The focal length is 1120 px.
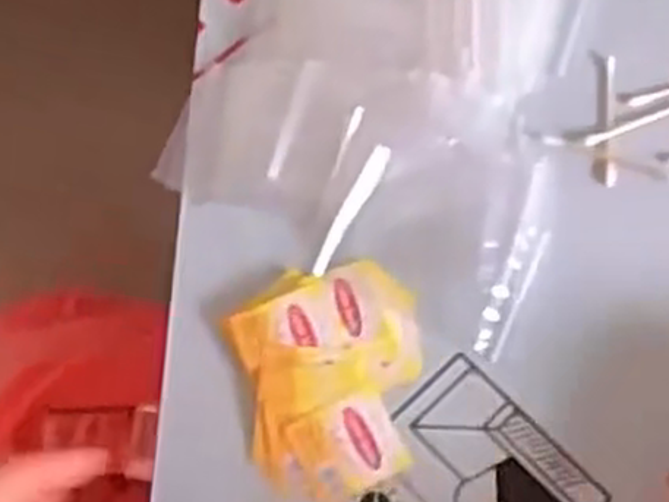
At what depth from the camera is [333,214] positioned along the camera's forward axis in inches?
20.60

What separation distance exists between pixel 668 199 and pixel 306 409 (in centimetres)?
19.9

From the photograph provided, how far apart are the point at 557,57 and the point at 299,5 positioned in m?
0.134

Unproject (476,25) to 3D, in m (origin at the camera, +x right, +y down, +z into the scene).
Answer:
(0.071, -0.113, 0.551)

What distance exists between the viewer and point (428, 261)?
0.514m

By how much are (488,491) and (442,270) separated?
0.102 metres

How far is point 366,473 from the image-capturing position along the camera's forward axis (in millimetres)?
483

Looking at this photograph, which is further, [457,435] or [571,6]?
[571,6]

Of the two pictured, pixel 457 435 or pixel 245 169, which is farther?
pixel 245 169

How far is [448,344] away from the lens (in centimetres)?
50.3

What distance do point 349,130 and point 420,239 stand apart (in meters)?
0.062

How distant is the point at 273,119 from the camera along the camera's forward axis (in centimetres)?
54.2

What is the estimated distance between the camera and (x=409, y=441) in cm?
48.8

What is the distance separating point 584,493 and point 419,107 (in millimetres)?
195

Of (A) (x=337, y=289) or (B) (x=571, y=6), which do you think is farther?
(B) (x=571, y=6)

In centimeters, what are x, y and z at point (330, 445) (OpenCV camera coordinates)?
(-0.1, 8.4, 48.6)

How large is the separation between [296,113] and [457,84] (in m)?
0.079

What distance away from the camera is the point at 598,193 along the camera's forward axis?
0.529 metres

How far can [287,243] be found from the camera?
524mm

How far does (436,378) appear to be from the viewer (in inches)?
19.61

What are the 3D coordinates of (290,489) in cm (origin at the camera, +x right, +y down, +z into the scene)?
(-1.8, 10.2, 48.2)
